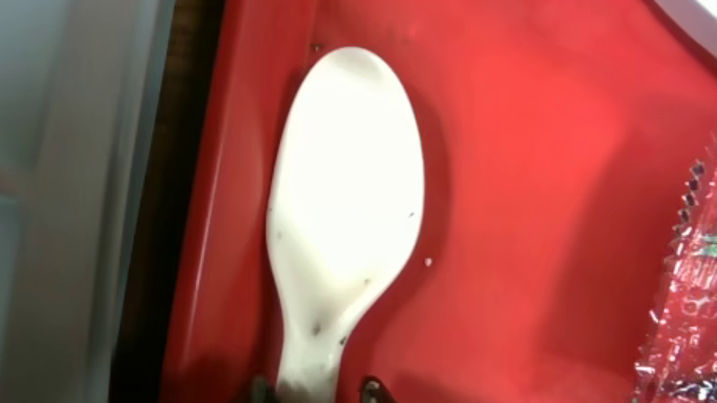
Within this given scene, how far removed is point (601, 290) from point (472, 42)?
0.06 metres

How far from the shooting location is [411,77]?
0.11 meters

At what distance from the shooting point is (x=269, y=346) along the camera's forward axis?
0.11 m

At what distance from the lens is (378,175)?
10.1cm

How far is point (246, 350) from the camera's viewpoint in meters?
0.10

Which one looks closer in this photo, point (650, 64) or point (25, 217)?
point (25, 217)

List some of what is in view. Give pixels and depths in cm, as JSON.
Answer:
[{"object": "white spoon", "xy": [344, 210], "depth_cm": 10.0}, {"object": "red tray", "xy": [520, 178], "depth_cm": 10.5}]

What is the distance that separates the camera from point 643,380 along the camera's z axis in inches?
3.36

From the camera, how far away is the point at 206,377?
9.7 cm

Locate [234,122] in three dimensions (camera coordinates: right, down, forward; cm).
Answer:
(-2.5, -1.6, 10.1)

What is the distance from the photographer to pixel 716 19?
93 millimetres

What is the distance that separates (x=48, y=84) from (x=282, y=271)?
0.170 ft

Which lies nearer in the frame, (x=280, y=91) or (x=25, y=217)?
(x=25, y=217)

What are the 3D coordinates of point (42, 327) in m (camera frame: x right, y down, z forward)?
(-0.047, 0.019, 0.070)

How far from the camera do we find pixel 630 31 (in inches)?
4.18

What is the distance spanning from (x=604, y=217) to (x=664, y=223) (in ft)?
0.04

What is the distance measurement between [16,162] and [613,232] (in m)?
0.10
